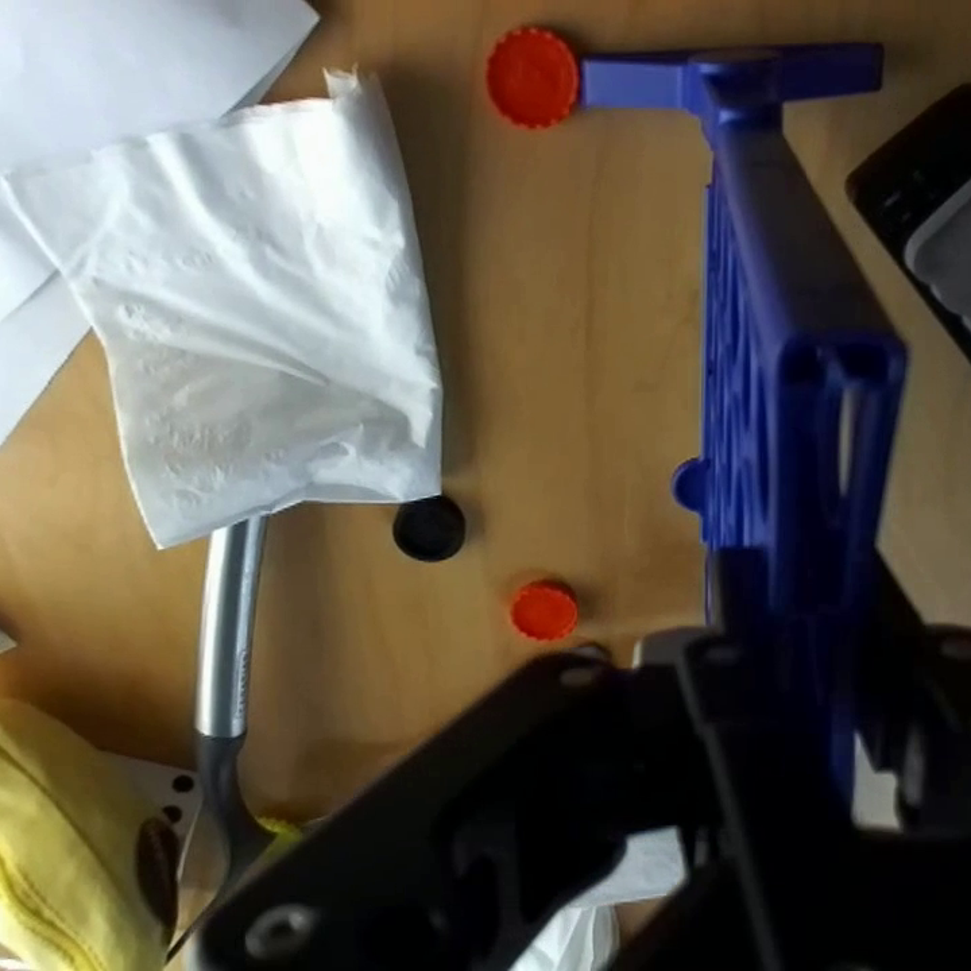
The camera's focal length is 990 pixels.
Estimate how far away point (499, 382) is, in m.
0.394
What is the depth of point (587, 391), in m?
0.397
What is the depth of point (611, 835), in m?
0.122
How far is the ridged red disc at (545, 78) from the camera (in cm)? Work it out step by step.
Real span ≈ 3.2 cm
Endpoints: (484, 78), (580, 78)
Apparent span = 580 - 484 = 96 px
Depth = focal length * real span / apparent span = 990 * 3.2 / 96 = 33.0 cm
